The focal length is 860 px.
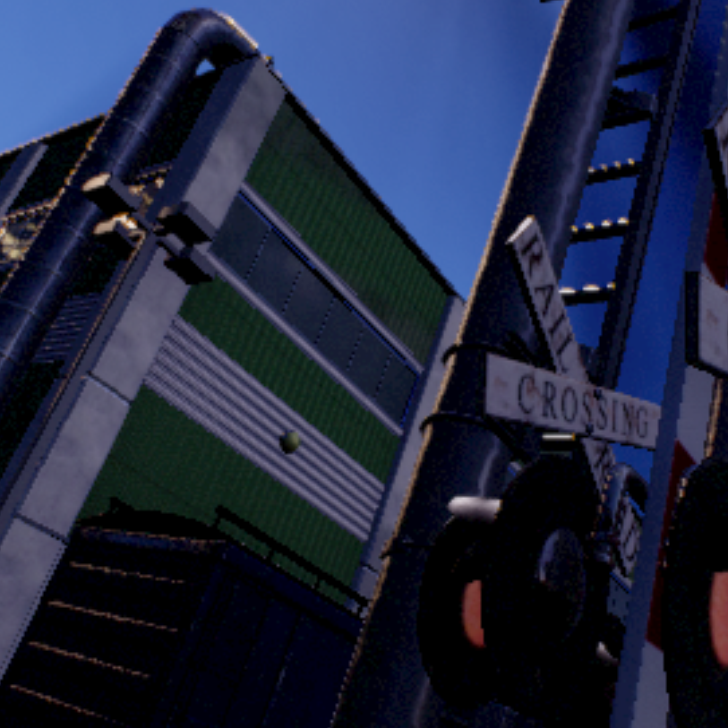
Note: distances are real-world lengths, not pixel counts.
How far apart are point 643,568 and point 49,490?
12.4m

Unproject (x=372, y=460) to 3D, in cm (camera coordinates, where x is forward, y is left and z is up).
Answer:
(1975, -24, -224)

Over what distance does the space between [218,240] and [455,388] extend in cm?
1327

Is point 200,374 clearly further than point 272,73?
No

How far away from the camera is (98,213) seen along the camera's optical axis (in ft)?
50.6

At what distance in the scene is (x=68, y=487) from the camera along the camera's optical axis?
44.8ft

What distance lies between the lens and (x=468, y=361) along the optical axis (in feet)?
13.7

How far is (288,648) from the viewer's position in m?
10.3

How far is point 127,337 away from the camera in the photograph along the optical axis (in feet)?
48.1

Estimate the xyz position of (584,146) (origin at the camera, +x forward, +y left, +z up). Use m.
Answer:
(4.84, -1.25, 1.22)

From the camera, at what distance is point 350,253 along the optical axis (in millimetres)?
19545

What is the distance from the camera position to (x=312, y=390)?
18.4 metres

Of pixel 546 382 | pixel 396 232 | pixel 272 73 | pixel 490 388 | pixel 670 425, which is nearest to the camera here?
pixel 670 425

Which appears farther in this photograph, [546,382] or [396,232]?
[396,232]

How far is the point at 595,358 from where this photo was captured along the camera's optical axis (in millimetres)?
4438

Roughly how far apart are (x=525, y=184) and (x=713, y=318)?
2.36 m

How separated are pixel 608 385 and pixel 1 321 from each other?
12017 millimetres

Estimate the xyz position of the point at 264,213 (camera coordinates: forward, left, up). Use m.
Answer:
(17.54, 1.96, 3.02)

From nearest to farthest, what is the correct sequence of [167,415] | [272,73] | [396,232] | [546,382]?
[546,382], [167,415], [272,73], [396,232]

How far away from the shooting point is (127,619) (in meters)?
9.93

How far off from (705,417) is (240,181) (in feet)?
48.8

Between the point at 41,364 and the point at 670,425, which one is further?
the point at 41,364

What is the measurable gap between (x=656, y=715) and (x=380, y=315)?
17990 mm
